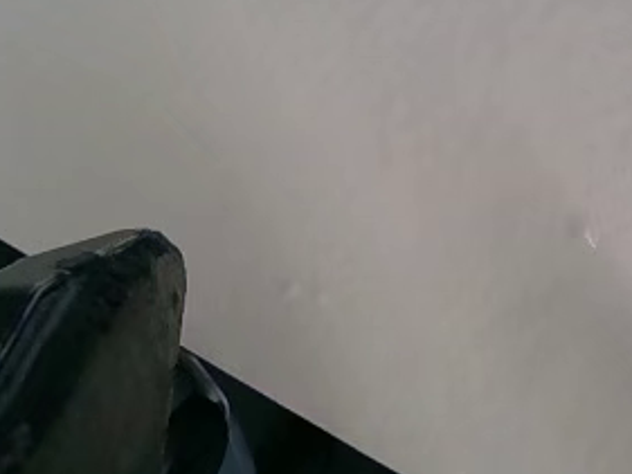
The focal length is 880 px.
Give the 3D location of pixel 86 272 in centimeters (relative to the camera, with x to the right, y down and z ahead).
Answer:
(-1.9, 0.3, 7.9)

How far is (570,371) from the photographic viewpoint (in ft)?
0.495

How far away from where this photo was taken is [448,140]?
0.560 ft

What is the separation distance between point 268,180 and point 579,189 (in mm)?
62

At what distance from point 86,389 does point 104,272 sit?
0.013 metres

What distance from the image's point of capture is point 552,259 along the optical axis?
0.517 ft

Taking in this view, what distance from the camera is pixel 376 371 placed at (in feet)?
0.533

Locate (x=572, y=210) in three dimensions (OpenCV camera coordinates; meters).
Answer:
(0.047, -0.005, 0.159)

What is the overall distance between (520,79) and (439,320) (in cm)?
5.0

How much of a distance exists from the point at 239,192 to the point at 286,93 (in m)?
0.023

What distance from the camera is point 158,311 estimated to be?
97 mm

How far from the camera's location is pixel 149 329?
0.092 m

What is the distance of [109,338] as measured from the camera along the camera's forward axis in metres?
0.079

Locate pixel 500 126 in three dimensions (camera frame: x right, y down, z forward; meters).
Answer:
(0.036, -0.021, 0.168)

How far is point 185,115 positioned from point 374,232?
0.165 feet

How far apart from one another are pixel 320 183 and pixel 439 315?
37 mm

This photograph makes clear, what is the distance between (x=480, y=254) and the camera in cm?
16.2

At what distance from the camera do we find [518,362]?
6.07 inches
